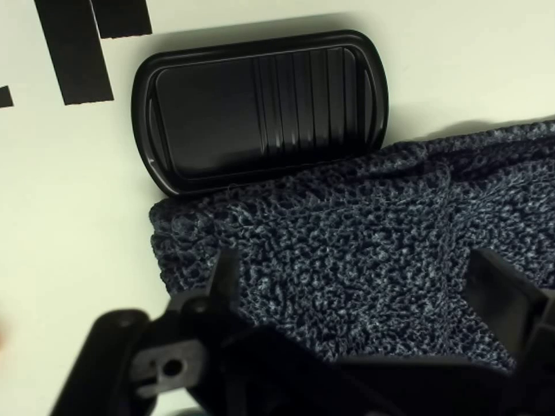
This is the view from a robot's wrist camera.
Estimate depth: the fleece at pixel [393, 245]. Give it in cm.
45.7
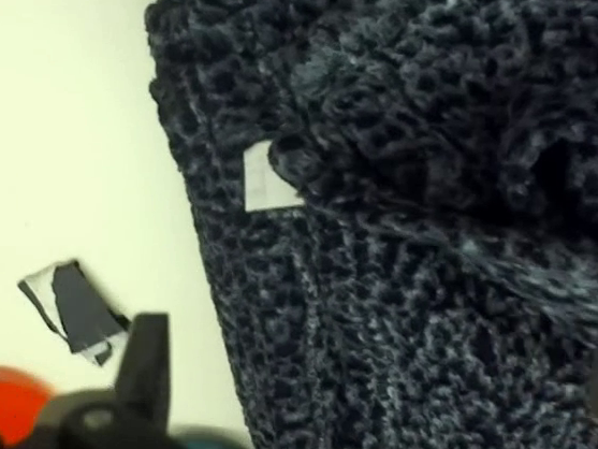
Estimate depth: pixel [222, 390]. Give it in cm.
54.3
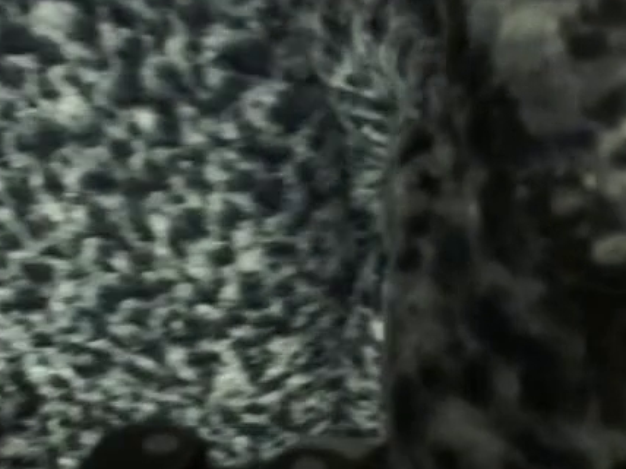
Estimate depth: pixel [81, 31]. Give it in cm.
27.3
